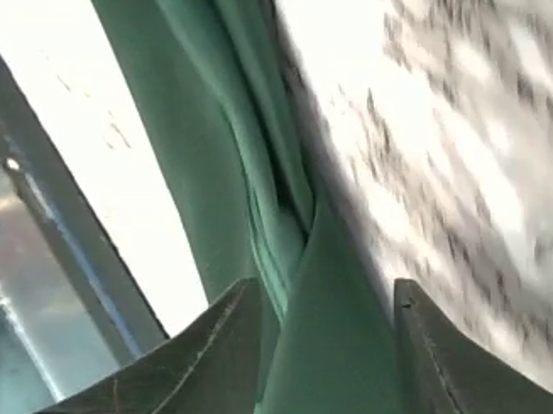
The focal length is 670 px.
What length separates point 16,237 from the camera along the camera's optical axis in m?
0.604

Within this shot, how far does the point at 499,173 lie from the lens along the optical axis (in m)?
0.133

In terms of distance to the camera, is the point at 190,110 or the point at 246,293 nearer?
the point at 246,293

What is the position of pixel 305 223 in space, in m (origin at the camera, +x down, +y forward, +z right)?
(0.005, 0.184, 0.008)

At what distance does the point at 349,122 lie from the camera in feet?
0.546

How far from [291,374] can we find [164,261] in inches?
6.05

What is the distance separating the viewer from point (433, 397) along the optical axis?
82 mm

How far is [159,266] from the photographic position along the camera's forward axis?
33.9 centimetres

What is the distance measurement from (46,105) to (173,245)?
0.123 meters

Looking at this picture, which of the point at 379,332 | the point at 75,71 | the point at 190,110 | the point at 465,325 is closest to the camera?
the point at 465,325

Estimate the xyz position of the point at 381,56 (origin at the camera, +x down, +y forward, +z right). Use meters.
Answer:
(-0.034, 0.147, 0.024)

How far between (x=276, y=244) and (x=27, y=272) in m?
0.509

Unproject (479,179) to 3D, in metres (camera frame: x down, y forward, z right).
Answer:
(-0.006, 0.139, 0.044)

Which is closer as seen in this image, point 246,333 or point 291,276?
point 246,333

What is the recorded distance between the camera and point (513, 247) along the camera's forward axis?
0.455ft

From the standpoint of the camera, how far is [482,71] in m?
0.126

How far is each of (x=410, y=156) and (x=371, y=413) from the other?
0.077 metres

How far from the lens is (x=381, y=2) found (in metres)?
0.140

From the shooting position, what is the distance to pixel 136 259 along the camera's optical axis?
36.5cm

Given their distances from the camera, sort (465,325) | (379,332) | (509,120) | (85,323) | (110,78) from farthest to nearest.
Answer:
(85,323) > (110,78) > (379,332) > (465,325) > (509,120)

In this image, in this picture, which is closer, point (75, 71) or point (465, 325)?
point (465, 325)

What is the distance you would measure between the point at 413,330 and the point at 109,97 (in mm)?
217

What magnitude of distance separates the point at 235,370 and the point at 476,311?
0.068 meters
